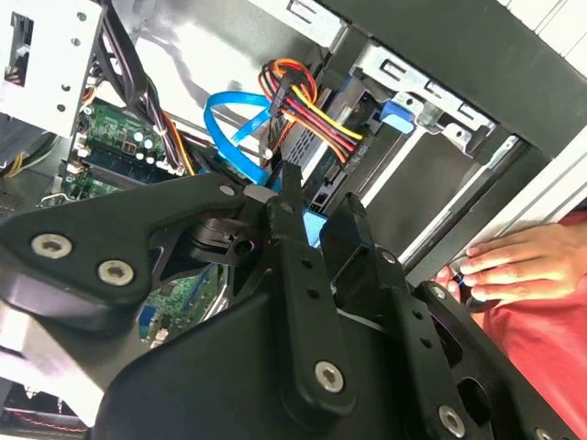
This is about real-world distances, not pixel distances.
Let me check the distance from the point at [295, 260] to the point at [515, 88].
14.5 cm

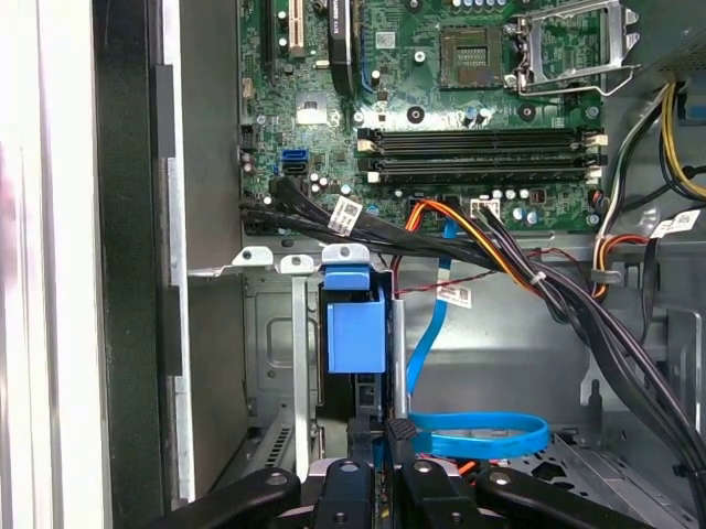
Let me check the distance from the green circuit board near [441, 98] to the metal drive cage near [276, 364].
22.0 cm

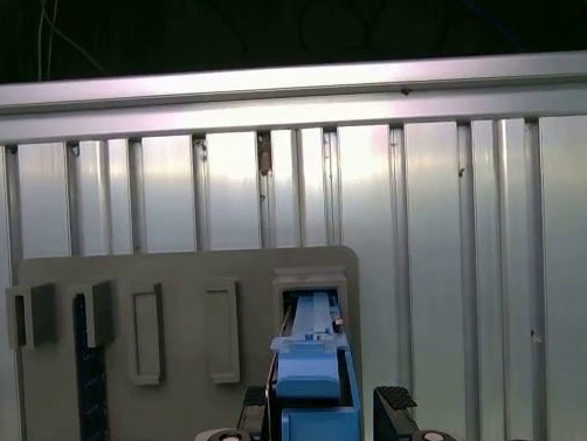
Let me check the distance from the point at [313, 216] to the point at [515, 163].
12.4 cm

